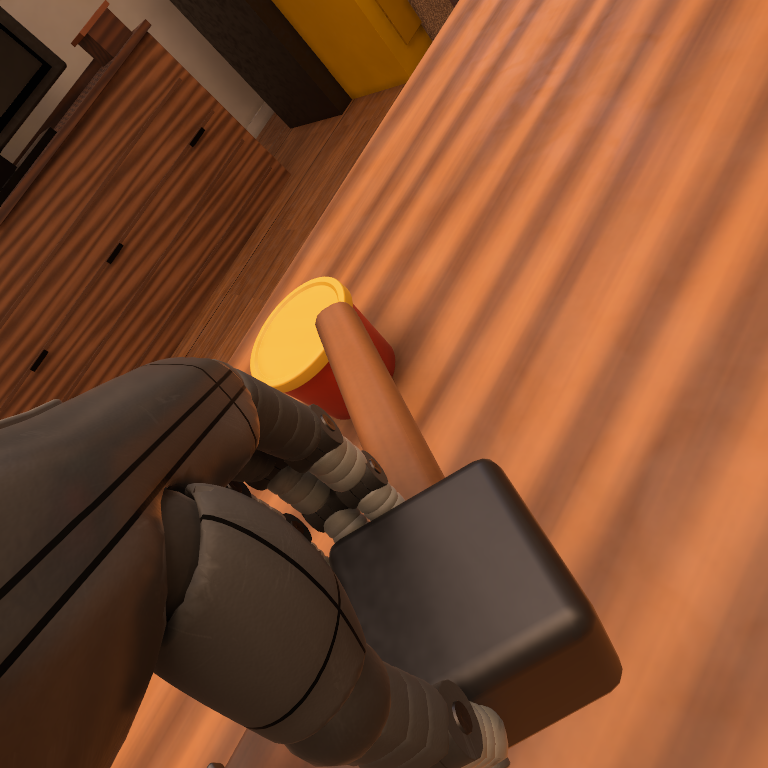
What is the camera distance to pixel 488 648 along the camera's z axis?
122 mm

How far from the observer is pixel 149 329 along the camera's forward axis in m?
2.682

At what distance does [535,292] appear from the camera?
0.373 metres

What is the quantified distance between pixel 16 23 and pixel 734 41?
2866 mm

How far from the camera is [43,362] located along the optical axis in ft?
8.009

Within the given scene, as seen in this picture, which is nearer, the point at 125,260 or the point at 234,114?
the point at 125,260

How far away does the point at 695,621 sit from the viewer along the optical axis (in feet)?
0.753

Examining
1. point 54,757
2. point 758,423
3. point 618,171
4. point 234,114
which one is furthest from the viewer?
point 234,114

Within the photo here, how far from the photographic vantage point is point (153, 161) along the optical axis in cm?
254.9

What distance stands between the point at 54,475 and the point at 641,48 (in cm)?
50.2

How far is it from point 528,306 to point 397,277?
0.465 ft

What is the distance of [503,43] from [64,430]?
61.9 centimetres

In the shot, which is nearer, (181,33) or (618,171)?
(618,171)

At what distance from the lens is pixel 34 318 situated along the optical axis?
94.05 inches

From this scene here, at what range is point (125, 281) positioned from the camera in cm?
257.7

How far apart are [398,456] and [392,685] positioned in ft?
0.339

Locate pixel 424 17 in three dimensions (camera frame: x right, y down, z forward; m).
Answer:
(0.175, -1.587, 2.513)

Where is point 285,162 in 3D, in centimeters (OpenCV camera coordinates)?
(-52.7, -118.6, 310.6)

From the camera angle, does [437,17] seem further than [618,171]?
Yes

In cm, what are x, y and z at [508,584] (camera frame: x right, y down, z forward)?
(2.8, 4.5, 12.9)

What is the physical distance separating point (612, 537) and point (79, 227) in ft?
8.727

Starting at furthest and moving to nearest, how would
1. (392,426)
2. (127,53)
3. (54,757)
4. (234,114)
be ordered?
(234,114), (127,53), (392,426), (54,757)

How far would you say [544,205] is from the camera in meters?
0.410
